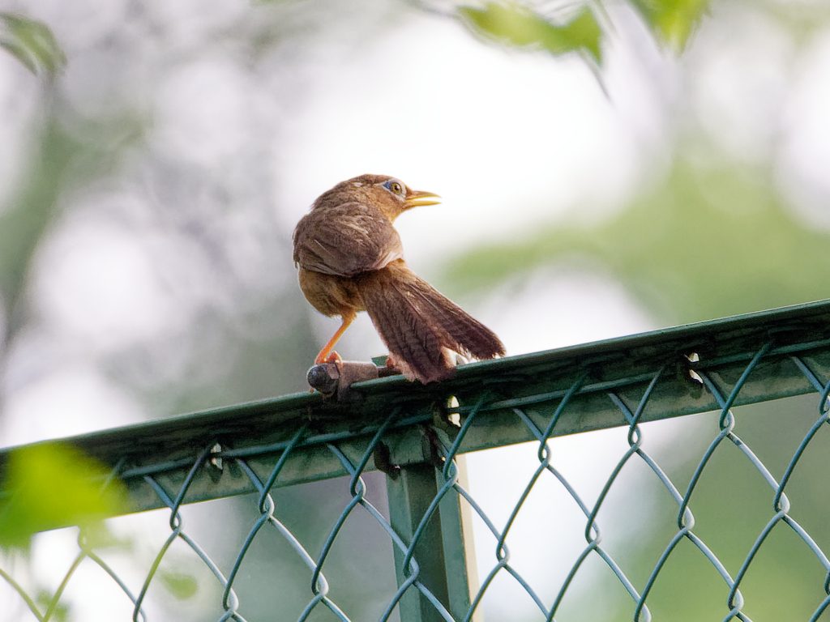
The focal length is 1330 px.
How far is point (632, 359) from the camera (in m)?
0.504
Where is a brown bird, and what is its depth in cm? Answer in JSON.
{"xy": [382, 279], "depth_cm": 69.8}
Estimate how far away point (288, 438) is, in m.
0.542
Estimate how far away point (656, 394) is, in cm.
50.4
